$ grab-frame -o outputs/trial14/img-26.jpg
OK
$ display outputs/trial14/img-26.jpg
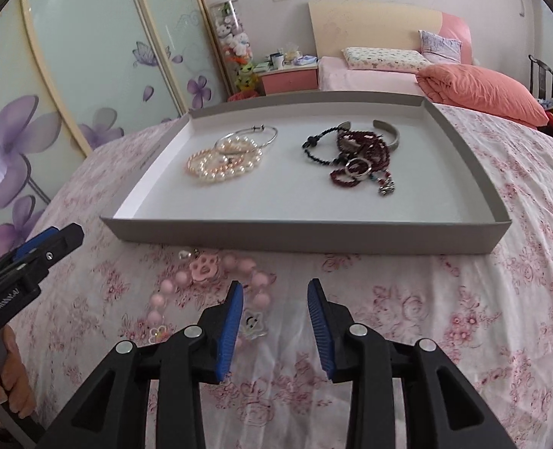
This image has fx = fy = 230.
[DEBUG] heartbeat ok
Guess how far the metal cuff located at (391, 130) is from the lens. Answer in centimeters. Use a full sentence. The metal cuff located at (391, 130) lies at roughly 21.5 cm from the camera.
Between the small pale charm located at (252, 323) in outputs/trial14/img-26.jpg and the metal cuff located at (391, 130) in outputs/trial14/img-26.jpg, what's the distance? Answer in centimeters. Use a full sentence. The Euclidean distance from the small pale charm located at (252, 323) in outputs/trial14/img-26.jpg to the metal cuff located at (391, 130) in outputs/trial14/img-26.jpg measures 22.7 cm.
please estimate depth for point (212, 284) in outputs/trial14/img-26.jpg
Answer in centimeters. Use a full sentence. In camera coordinates, point (212, 284) in outputs/trial14/img-26.jpg has a depth of 15.0 cm.
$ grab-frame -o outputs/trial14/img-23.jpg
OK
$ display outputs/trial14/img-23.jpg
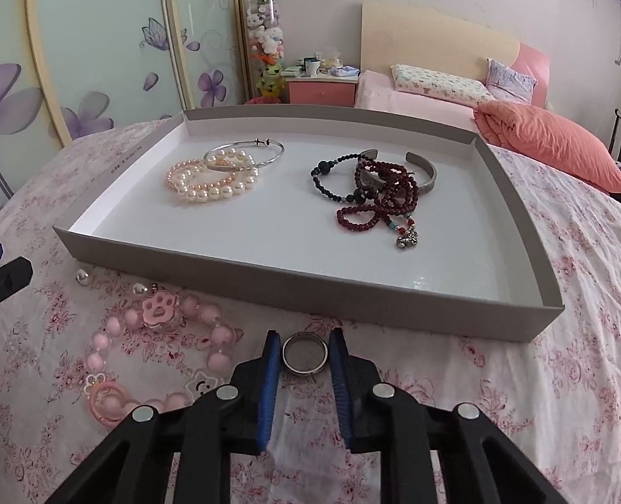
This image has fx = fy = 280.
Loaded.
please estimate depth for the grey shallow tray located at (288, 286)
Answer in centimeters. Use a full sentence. The grey shallow tray located at (288, 286) has a depth from the camera of 11.8 cm.
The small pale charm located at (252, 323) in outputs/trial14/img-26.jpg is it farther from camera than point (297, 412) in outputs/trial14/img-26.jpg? Yes.
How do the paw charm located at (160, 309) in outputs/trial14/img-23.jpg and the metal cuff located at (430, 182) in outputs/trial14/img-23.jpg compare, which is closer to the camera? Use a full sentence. Between the metal cuff located at (430, 182) in outputs/trial14/img-23.jpg and the paw charm located at (160, 309) in outputs/trial14/img-23.jpg, the nearer to the camera turns out to be the paw charm.
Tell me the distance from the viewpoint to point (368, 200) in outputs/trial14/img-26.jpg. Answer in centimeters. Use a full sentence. The z-distance from the camera to point (368, 200) in outputs/trial14/img-26.jpg is 16.8 cm.
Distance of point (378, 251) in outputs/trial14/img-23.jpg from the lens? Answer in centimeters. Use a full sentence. From where the picture was taken, point (378, 251) in outputs/trial14/img-23.jpg is about 16.3 cm away.
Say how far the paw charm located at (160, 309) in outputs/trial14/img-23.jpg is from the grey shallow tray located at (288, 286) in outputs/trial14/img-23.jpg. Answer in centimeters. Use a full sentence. The straight-line distance between the paw charm located at (160, 309) in outputs/trial14/img-23.jpg and the grey shallow tray located at (288, 286) in outputs/trial14/img-23.jpg is 7.2 cm.
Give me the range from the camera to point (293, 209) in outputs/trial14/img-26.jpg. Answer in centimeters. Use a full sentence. The scene depth at point (293, 209) in outputs/trial14/img-26.jpg is 17.6 cm.
